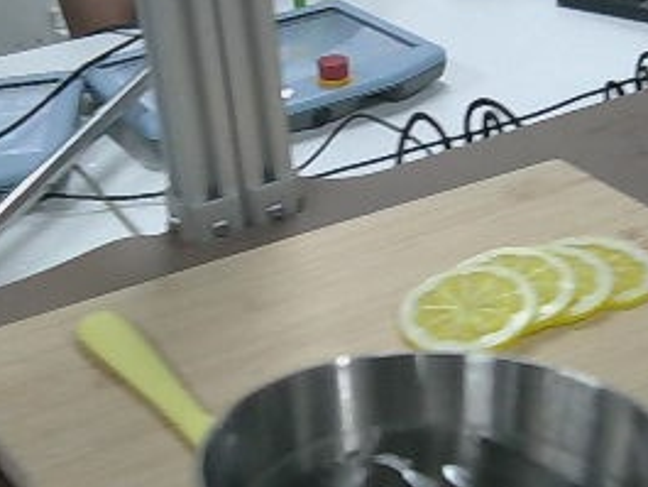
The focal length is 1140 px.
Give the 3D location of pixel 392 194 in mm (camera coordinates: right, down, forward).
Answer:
(37, -27, 615)

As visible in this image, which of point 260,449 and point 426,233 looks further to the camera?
point 426,233

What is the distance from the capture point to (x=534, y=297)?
0.474 m

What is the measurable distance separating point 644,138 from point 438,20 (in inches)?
22.69

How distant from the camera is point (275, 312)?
0.498 meters

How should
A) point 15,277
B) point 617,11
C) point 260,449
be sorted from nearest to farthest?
point 260,449 < point 15,277 < point 617,11

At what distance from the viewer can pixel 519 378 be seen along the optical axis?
0.446ft

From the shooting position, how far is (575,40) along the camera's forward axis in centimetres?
113.1

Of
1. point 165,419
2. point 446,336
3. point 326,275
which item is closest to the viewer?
point 165,419

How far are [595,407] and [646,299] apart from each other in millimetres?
369

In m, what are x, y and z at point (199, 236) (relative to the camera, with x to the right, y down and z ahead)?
(-0.063, -0.004, 0.580)

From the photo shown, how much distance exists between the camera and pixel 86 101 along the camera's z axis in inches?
40.92

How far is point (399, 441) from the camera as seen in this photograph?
138 millimetres

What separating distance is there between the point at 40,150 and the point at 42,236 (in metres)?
0.096

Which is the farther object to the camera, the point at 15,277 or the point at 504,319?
the point at 15,277

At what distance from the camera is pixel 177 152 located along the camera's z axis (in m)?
0.563

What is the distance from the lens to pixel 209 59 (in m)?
0.546

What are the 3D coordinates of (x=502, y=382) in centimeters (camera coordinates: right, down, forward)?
(2.1, 1.7, 13.7)

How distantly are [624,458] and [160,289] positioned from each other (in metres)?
0.412

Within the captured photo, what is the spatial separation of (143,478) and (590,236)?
244mm

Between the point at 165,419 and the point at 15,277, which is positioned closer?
the point at 165,419

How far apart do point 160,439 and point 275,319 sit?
0.293 ft

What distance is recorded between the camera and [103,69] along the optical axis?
107.1 cm
